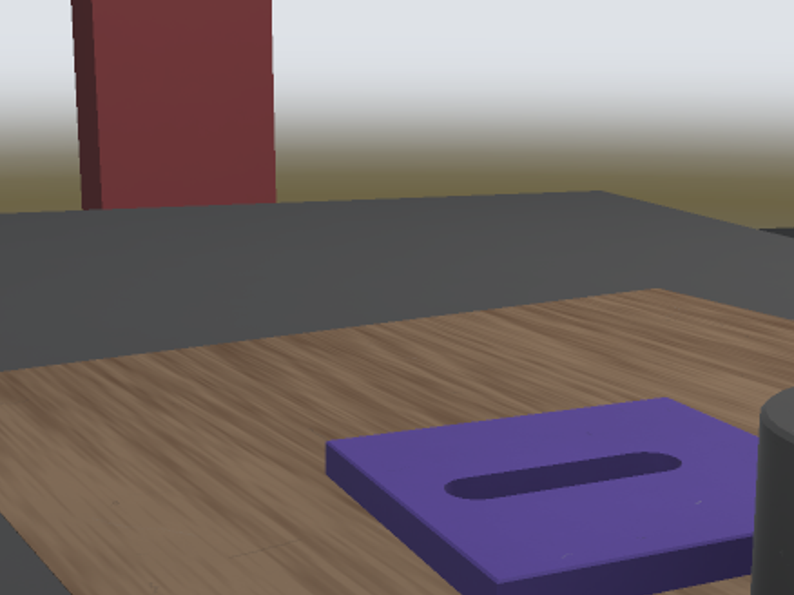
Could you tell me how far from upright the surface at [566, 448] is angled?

about 90°

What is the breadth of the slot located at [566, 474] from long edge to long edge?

about 14 mm

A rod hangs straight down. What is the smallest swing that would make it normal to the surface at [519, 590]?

about 89°

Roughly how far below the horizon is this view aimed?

about 11°

